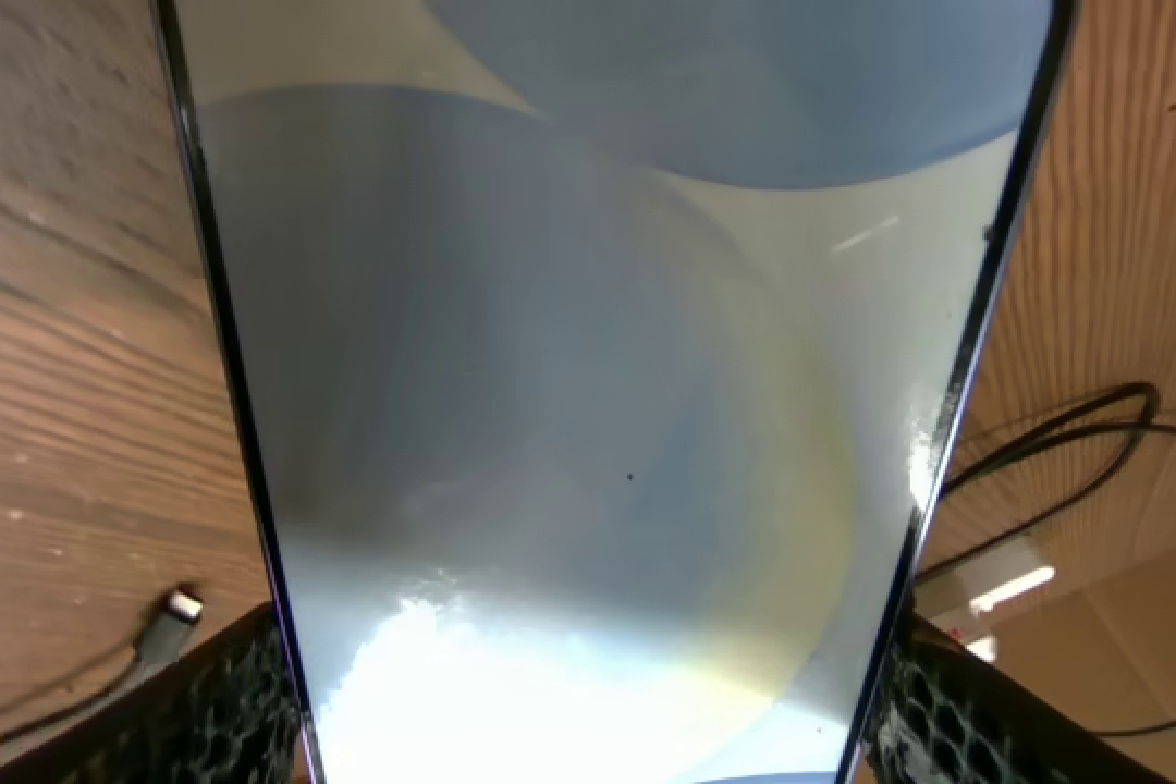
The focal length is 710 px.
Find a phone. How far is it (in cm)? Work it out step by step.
Location: (597, 371)
Endpoints: (234, 392), (968, 392)
Size in pixels = 968 - 234 = 734 px
Actual size ≈ 7.6 cm
Distance from the camera = focal length · actual size / size in pixels = 710 · 7.6 / 734 = 7.4 cm
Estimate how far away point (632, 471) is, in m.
0.077
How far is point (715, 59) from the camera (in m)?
0.060
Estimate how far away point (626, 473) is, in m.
0.078
